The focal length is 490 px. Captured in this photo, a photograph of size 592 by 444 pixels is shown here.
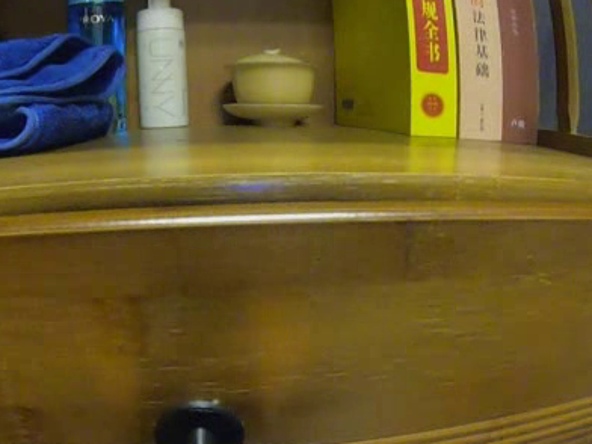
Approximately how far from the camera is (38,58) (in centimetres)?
25.0

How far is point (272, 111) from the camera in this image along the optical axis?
0.430 m

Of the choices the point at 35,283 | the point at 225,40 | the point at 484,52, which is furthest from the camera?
the point at 225,40

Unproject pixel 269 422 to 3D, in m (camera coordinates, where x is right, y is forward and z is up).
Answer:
(-0.006, 0.141, -0.072)

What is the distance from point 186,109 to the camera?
461 millimetres

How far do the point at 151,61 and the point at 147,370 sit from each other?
15.71 inches

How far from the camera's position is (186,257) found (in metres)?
0.123

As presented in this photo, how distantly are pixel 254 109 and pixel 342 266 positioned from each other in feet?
1.082

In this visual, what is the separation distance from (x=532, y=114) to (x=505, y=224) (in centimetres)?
29.2

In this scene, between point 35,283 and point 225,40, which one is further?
point 225,40

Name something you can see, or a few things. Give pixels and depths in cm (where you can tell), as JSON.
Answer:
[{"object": "saucer", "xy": [272, 114], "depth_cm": 43.2}, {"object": "blue bottle", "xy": [95, 12], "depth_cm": 39.4}, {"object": "wooden countertop", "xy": [204, 171]}, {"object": "white pump bottle", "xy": [160, 50], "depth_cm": 43.9}]

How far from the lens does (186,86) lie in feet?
1.520

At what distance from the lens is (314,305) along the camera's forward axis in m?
0.134

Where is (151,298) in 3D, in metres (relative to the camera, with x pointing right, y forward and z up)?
(-0.038, 0.124, -0.023)

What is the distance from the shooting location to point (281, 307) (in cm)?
13.2

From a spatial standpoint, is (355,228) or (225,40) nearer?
(355,228)

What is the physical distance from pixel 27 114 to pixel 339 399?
20.9cm

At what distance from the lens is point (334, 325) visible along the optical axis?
0.449 feet
